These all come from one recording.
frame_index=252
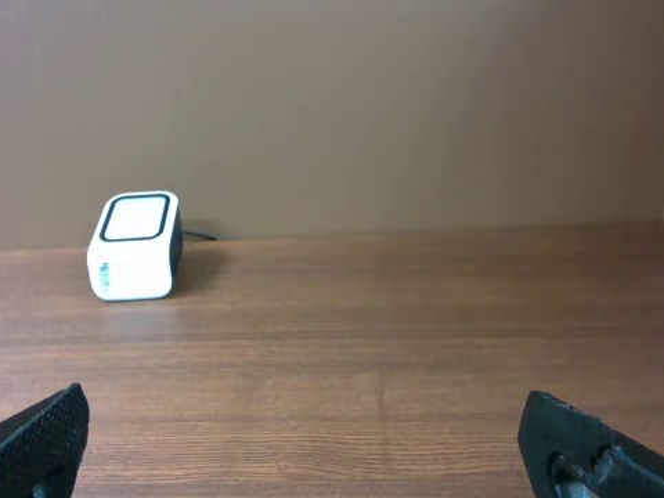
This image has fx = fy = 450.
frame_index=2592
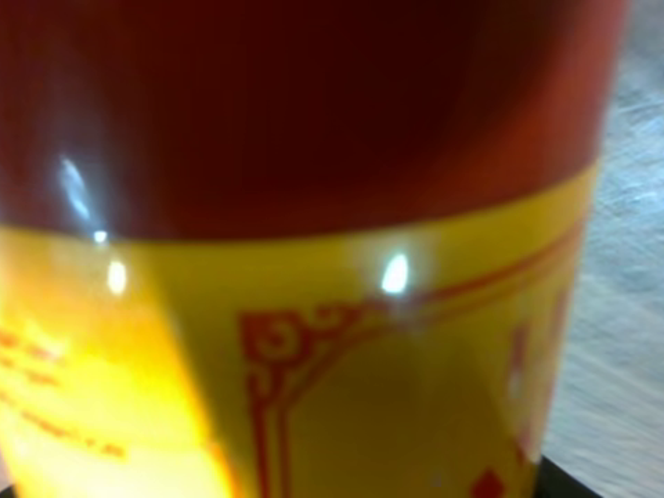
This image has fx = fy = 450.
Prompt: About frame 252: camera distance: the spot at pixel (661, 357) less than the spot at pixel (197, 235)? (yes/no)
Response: Yes.

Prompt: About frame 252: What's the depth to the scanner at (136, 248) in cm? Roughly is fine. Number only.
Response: 47

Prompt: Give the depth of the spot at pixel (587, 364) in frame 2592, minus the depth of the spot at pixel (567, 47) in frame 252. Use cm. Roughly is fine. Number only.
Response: -46

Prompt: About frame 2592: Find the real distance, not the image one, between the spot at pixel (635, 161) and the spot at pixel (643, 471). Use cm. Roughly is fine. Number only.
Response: 9

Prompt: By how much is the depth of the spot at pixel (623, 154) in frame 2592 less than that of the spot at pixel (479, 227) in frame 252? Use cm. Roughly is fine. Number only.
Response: 58

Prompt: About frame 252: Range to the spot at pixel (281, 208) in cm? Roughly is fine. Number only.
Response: 62

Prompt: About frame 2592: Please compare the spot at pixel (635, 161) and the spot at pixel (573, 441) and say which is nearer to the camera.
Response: spot at pixel (635, 161)

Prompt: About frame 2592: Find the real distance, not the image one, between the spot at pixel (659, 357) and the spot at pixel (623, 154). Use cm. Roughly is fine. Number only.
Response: 5

